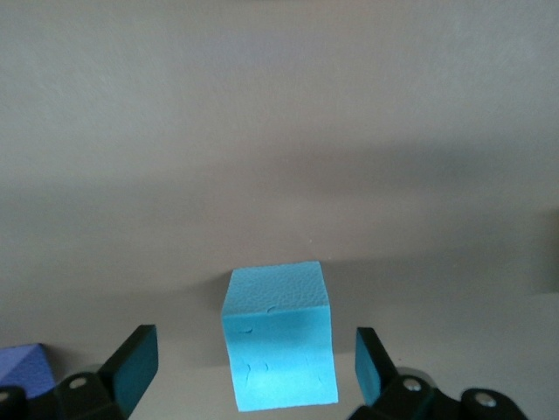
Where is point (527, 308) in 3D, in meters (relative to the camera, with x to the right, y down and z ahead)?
(0.178, 0.070, 0.242)

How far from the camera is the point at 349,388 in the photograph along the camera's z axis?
25.8 centimetres

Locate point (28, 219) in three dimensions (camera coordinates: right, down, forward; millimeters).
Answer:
(-166, 5, 219)

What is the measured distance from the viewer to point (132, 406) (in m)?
0.125

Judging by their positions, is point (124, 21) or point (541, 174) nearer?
point (124, 21)

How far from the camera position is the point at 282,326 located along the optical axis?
0.585 ft

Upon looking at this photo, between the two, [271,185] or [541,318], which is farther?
[541,318]

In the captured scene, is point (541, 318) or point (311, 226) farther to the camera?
point (541, 318)

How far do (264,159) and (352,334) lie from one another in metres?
0.141

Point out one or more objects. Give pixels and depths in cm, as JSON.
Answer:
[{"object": "block", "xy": [279, 336], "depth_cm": 17.9}]

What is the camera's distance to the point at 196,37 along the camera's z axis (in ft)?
0.633

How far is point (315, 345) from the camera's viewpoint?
18.1 cm

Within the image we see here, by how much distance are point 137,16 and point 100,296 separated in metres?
0.181

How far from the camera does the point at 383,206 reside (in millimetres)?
221

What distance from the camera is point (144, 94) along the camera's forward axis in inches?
7.89

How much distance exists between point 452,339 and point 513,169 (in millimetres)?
127

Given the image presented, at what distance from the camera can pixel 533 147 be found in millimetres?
212

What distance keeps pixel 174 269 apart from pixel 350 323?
130 millimetres
